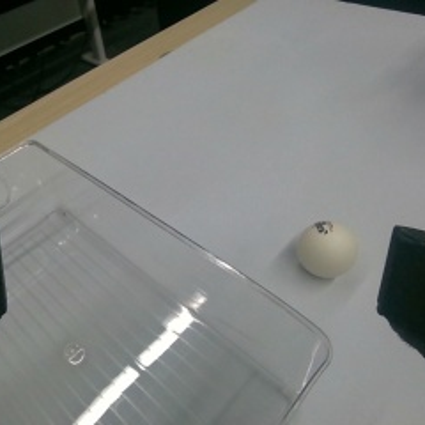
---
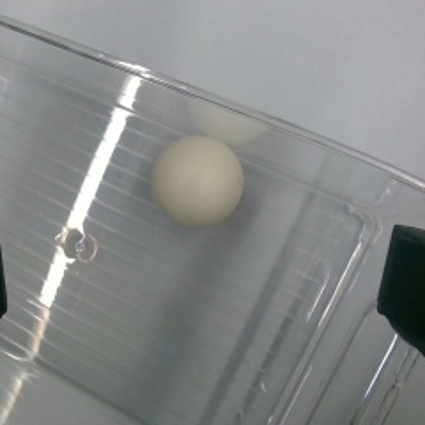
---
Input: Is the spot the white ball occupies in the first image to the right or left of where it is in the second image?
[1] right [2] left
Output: [1] right
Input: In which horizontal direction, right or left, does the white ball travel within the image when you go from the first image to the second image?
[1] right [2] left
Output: [2] left
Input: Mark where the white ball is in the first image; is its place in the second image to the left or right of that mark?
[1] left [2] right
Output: [1] left
